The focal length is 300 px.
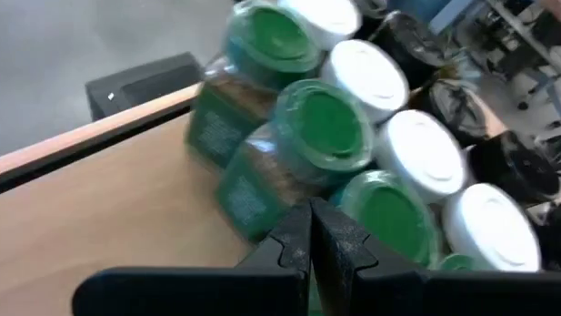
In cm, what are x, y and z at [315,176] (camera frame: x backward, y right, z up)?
(-11.4, 1.4, -0.7)

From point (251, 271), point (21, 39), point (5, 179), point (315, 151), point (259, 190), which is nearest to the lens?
point (251, 271)

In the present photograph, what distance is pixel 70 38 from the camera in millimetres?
1126

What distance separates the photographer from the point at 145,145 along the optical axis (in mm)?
192

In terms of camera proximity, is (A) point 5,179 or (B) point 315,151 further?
(A) point 5,179

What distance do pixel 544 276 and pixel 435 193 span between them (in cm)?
10.1

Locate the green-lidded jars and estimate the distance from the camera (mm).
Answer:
(325, 128), 118 mm

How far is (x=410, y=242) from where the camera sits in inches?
4.25

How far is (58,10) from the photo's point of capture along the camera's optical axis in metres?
1.162

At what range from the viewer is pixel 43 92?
3.263 ft

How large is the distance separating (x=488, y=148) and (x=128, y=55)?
4.383 feet

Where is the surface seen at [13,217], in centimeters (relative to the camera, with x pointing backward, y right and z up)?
(-14.8, -13.7, -3.0)

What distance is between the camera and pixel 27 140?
0.909 m

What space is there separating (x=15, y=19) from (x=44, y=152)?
130.9cm

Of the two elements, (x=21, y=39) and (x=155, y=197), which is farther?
(x=21, y=39)

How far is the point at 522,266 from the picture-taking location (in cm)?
12.4

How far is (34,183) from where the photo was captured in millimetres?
159

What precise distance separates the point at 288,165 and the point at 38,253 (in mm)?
136
